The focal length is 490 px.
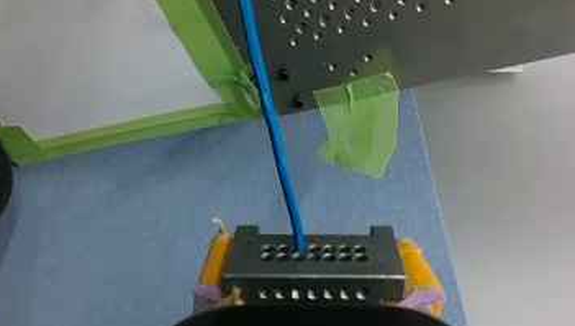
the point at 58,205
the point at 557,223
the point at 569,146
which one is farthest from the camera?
the point at 58,205

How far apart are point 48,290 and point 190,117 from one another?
1.224 feet

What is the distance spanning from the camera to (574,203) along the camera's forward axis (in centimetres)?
57.5

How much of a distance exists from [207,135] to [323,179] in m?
0.147

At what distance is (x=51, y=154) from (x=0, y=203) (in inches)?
2.88

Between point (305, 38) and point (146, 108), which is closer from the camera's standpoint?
point (305, 38)

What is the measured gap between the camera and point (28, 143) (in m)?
0.557

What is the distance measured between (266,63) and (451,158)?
11.31 inches

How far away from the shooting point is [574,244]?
1.981 ft

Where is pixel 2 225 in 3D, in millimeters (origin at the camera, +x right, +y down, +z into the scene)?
(-371, 82, 659)

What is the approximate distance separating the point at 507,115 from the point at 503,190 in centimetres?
10.0

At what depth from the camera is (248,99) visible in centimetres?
44.4

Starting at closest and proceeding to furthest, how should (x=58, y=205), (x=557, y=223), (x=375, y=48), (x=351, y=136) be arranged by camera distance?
(x=375, y=48) < (x=351, y=136) < (x=557, y=223) < (x=58, y=205)

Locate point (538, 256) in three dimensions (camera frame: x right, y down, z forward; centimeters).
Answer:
(32.2, 12.0, 61.9)

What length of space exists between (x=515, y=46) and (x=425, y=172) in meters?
0.234

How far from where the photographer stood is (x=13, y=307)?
69.5 cm

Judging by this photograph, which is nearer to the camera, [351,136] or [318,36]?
[318,36]

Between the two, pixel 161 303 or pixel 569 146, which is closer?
pixel 569 146

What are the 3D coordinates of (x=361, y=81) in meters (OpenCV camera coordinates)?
(0.061, -0.068, 0.408)

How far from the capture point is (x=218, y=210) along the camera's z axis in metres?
0.616

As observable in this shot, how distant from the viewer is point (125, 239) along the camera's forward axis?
0.643m

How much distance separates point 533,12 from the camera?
1.119 ft

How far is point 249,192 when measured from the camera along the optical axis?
605 millimetres
